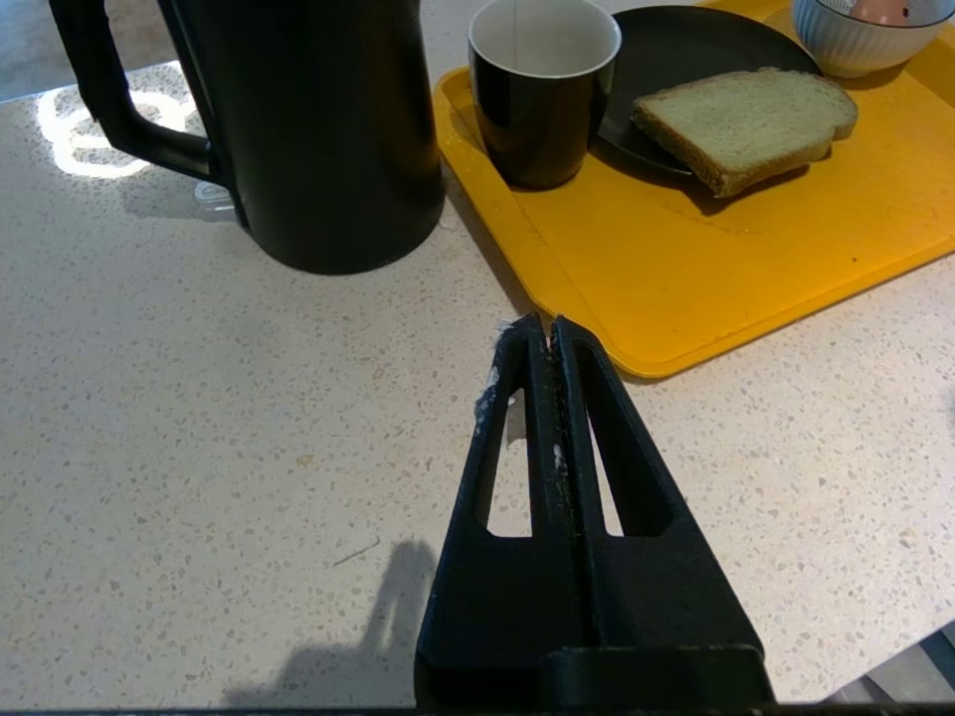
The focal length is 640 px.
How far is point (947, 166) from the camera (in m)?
0.47
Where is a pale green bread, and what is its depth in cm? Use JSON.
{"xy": [745, 125], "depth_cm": 44.2}
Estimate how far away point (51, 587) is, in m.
0.31
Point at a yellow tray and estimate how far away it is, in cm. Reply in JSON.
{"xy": [678, 269], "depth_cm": 41.7}
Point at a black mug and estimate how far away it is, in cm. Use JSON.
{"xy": [307, 76], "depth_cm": 30.2}
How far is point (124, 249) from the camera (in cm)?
42.6
